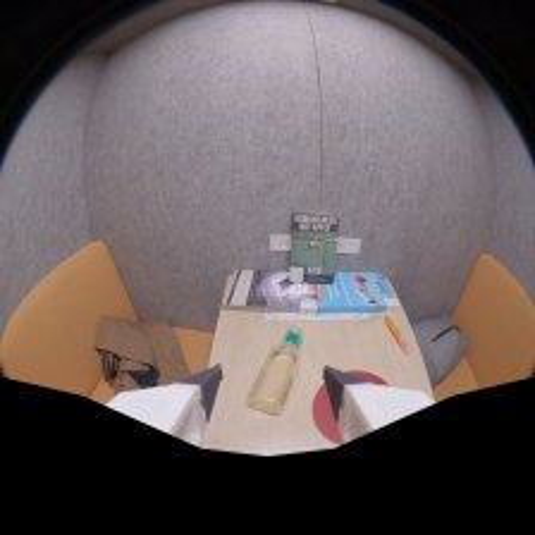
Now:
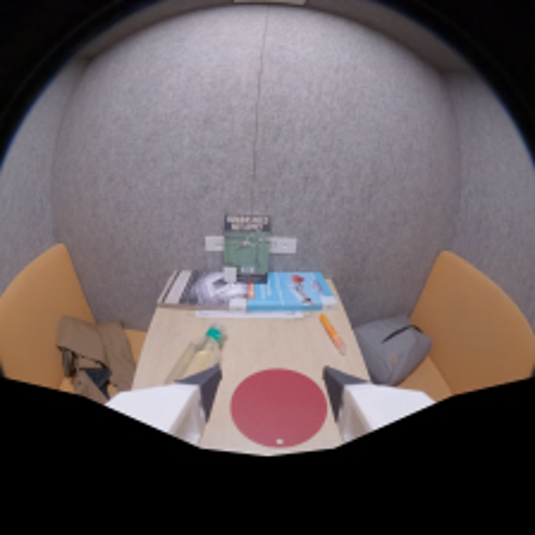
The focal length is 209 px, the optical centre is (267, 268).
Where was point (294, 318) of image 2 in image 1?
[362, 320]
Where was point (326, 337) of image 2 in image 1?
[391, 339]
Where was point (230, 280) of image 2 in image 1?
[296, 280]
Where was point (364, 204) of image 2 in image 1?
[421, 206]
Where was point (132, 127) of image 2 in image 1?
[182, 119]
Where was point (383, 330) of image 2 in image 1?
[432, 330]
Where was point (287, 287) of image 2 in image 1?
[353, 288]
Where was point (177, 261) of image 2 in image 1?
[238, 260]
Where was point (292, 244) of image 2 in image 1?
[356, 245]
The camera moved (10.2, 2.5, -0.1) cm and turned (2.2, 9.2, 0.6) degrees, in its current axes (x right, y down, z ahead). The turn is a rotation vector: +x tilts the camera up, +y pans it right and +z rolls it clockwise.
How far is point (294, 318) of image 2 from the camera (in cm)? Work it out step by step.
In image 1: (362, 320)
Lens distortion: too large to triangulate
Depth by eye ~ 55.0 cm
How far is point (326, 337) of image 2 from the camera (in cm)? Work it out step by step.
In image 1: (391, 339)
Lens distortion: too large to triangulate
Depth by eye ~ 48.7 cm
